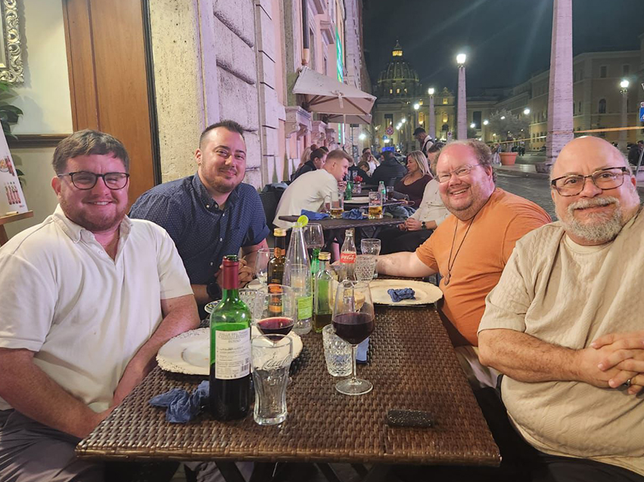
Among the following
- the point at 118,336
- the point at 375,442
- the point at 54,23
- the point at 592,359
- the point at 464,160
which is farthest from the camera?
the point at 54,23

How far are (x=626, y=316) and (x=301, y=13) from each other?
972 cm

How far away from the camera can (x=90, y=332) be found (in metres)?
1.77

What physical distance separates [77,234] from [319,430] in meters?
1.17

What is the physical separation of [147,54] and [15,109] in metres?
1.08

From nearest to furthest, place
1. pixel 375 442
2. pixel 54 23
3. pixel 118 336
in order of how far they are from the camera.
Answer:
pixel 375 442
pixel 118 336
pixel 54 23

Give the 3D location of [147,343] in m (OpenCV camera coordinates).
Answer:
(-0.66, 0.39, 1.90)

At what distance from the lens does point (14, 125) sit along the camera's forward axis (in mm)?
3908

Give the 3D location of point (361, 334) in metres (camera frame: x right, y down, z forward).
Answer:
(0.12, 0.28, 1.46)

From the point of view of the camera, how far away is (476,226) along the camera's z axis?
8.42 ft

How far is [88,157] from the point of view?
1.90m

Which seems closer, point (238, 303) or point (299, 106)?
point (238, 303)

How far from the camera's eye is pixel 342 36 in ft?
82.6

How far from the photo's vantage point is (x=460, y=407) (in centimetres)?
132

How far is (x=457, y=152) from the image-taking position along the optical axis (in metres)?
2.82

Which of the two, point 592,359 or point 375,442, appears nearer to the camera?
point 375,442

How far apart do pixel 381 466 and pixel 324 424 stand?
174mm

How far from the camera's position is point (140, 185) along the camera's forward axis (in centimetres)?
382

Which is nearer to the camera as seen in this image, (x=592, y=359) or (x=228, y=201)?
(x=592, y=359)

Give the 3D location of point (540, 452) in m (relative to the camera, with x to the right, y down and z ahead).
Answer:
(0.74, 0.71, 1.65)

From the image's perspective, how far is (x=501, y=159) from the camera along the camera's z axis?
1529 inches

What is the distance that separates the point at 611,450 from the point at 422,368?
64 cm

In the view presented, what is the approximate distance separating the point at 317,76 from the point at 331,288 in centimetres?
800
